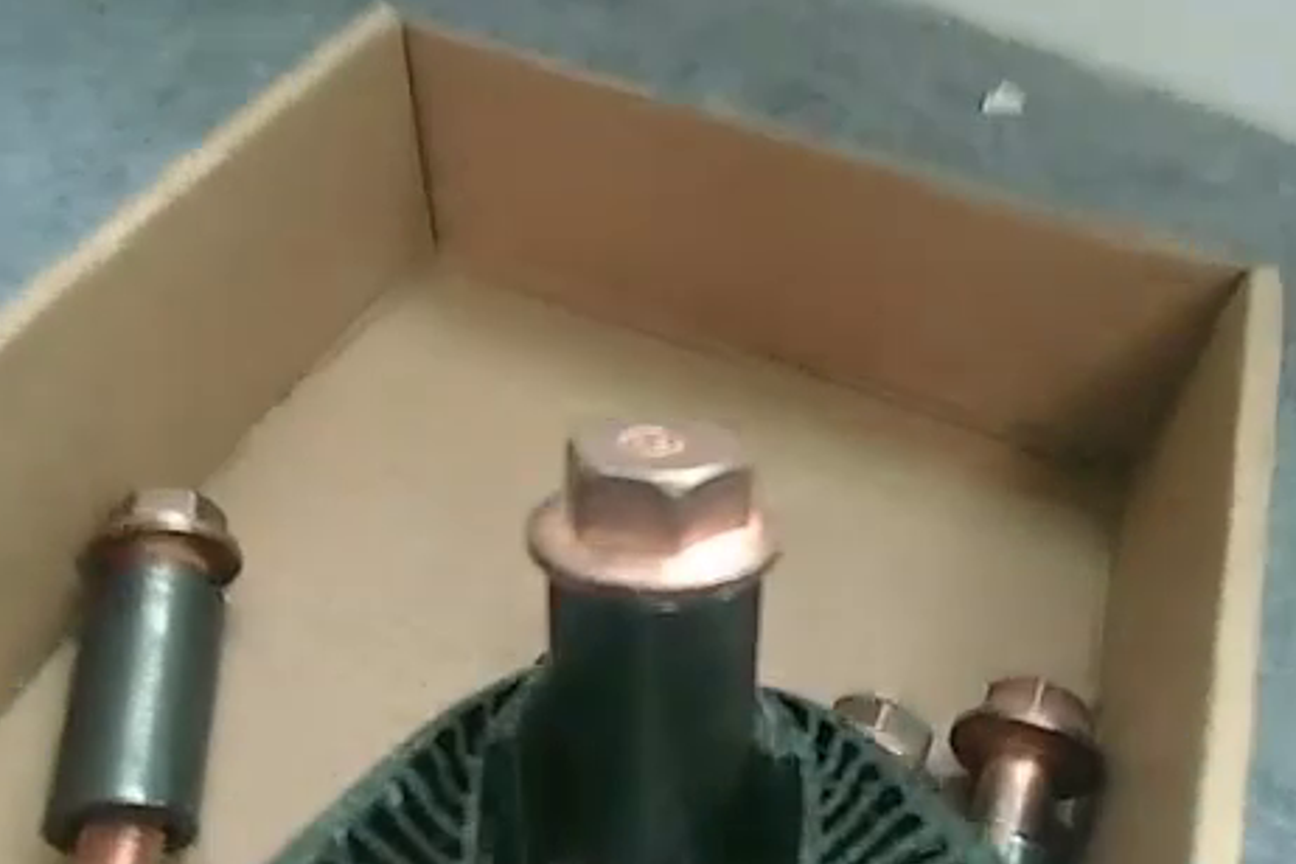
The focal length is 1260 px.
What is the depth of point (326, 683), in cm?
18.3
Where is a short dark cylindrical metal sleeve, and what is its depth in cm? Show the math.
Location: (150, 646)
Edge pixels: (71, 694), (210, 712)
Apparent span = sqrt((210 - 71)**2 + (712 - 694)**2) = 140 px
Physical span ~ 1.7 cm
Depth = focal length * physical span / apparent span = 1260 * 1.7 / 140 = 15.3 cm
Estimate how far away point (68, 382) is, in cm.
17.1
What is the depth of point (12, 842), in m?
0.163
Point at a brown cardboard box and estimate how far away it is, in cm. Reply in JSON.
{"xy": [450, 251], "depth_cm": 23.8}
